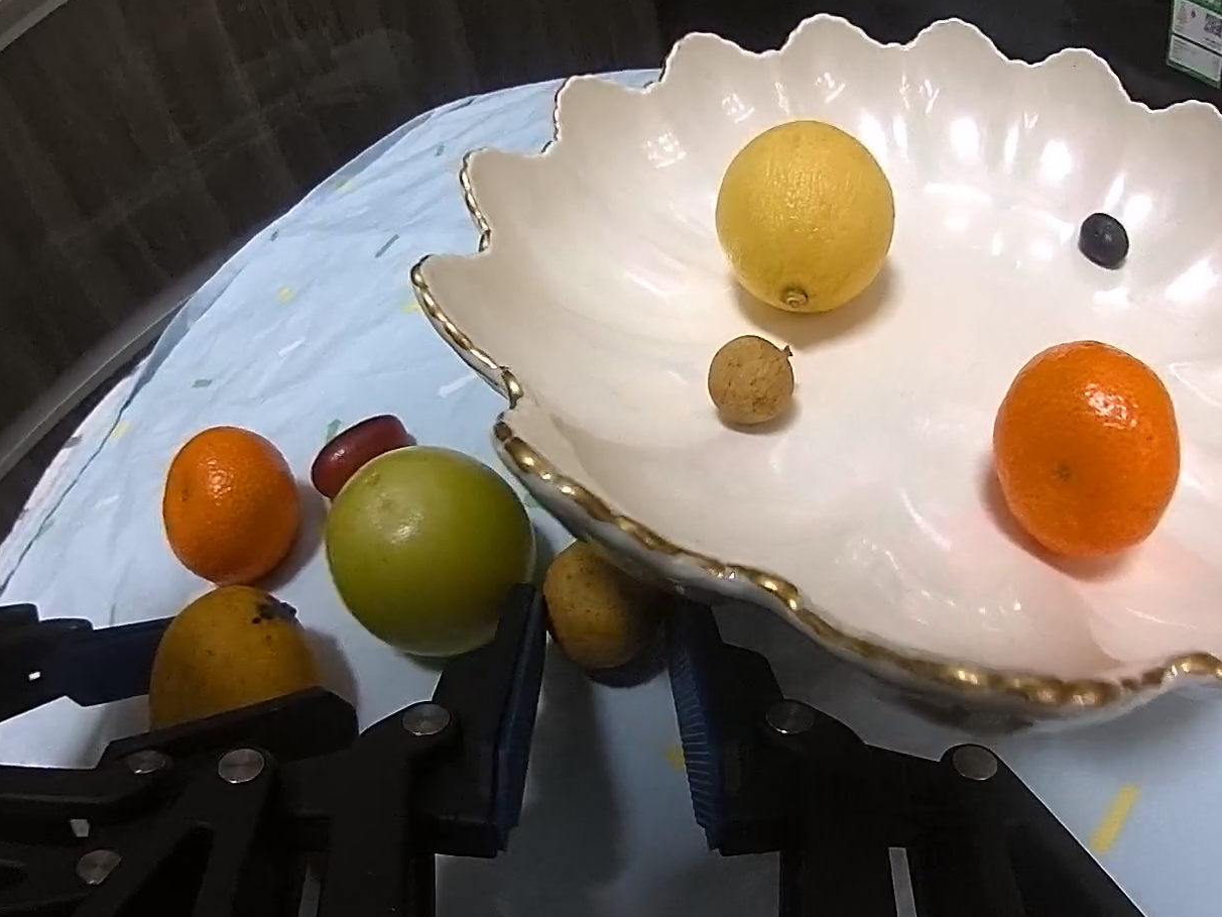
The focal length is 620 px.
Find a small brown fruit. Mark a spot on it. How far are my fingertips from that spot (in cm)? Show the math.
Where the fingertips would meet: pixel (608, 609), depth ≈ 12.9 cm
Small brown fruit: pixel (747, 382), depth ≈ 14.5 cm
Ahead = object depth − fingertip depth = 14.5 − 12.9 = 1.6 cm
Right of the fingertips ≈ 3.3 cm
Down from the fingertips ≈ -5.0 cm
Distance = √(ahead² + right² + down²) = √(1.6² + 3.3² + (-5.0)²) = 6.2 cm
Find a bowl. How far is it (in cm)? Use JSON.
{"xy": [859, 519], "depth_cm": 13.0}
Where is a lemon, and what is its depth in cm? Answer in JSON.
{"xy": [804, 200], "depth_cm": 14.7}
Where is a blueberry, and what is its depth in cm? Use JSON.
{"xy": [1106, 241], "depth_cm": 16.0}
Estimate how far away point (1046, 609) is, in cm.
10.0
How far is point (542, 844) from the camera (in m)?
0.104
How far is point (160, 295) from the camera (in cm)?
47.6
